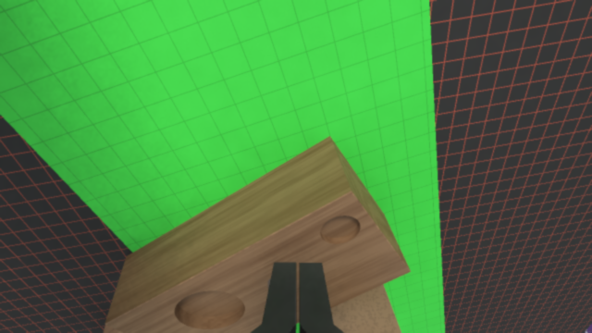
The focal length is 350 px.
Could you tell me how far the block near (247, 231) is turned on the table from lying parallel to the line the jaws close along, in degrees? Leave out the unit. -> 32
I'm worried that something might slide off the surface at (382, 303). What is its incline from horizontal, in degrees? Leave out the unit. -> 90
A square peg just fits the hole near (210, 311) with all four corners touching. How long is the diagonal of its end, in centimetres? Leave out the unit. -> 4.2
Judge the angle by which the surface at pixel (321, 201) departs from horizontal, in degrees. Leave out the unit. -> 89
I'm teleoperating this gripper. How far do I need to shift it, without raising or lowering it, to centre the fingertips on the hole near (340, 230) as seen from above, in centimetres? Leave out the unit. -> 4.3
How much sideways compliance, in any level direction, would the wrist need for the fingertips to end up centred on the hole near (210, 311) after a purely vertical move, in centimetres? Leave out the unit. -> 10.4
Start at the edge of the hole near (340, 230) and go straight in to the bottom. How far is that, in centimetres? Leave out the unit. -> 0.4
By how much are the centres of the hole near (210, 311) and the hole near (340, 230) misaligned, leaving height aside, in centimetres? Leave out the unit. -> 9.7
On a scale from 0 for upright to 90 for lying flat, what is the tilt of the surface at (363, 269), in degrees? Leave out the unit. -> 90
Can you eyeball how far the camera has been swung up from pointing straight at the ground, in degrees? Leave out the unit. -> 38
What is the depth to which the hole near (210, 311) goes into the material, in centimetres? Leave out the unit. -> 0.9
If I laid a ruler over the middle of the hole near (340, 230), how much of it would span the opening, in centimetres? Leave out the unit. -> 2.1
